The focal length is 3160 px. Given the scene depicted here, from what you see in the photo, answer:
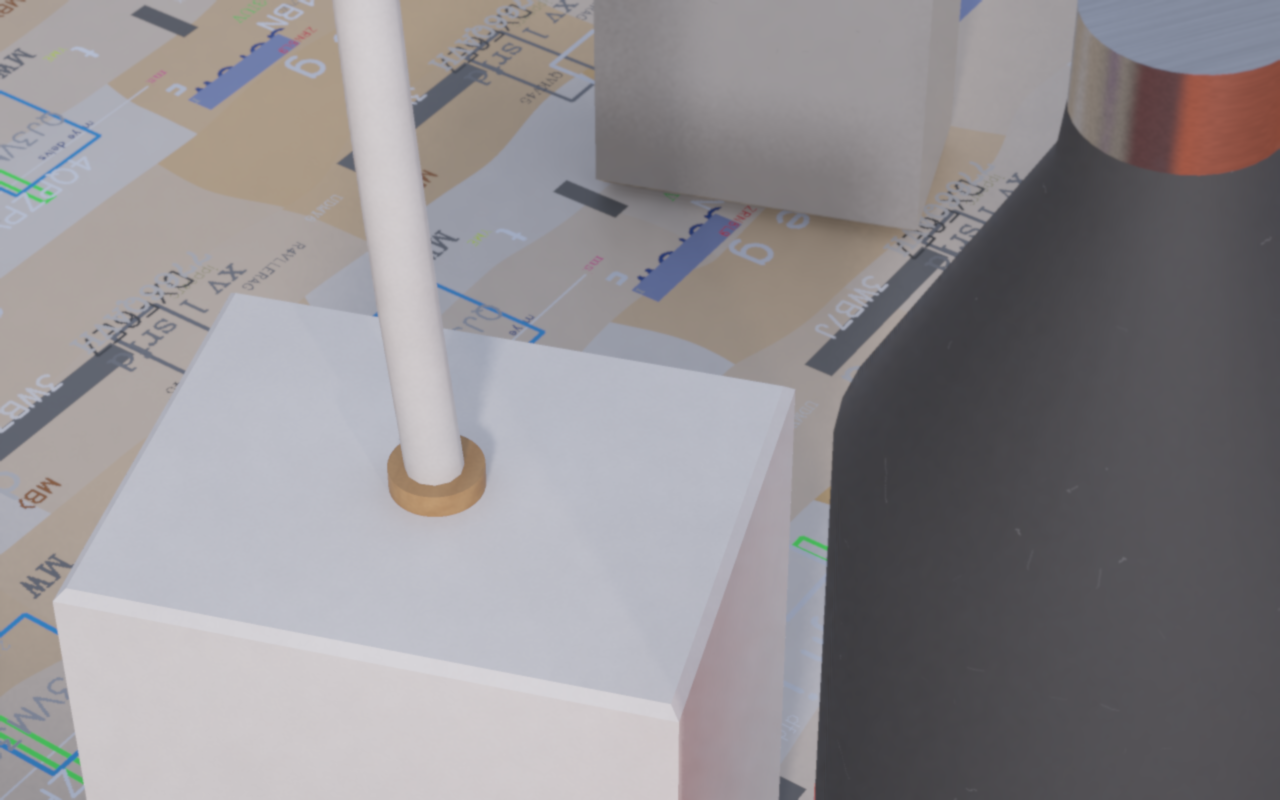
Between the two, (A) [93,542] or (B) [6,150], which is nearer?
(A) [93,542]

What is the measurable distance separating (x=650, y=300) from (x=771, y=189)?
0.05m

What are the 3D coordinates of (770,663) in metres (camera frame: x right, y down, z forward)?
(0.027, 0.054, 0.654)

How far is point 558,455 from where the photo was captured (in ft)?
1.99

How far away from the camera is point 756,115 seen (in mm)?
869

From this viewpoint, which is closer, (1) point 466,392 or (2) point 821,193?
(1) point 466,392

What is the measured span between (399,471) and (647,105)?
0.30 m

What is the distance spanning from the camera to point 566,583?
0.58 meters

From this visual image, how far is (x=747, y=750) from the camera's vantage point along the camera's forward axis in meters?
0.64

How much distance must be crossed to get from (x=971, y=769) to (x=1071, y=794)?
1.5 centimetres

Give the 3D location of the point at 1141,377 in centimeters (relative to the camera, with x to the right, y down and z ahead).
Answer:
(6.7, -0.3, 42.2)

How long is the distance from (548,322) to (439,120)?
0.325ft

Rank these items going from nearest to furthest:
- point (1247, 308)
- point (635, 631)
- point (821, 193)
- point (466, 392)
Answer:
point (1247, 308)
point (635, 631)
point (466, 392)
point (821, 193)

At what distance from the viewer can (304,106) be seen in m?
0.93

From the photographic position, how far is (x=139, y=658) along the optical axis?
0.58m

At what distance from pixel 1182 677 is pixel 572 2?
574 millimetres

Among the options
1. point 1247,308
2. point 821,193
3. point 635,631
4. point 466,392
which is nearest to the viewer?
point 1247,308

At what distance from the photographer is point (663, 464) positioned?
604 mm

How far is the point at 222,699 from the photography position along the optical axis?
0.58 meters

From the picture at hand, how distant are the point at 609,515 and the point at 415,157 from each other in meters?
0.09

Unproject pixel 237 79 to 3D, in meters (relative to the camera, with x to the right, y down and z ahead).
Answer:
(-0.120, -0.096, 0.943)

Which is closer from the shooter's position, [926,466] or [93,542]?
[926,466]

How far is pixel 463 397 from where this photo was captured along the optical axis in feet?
2.03
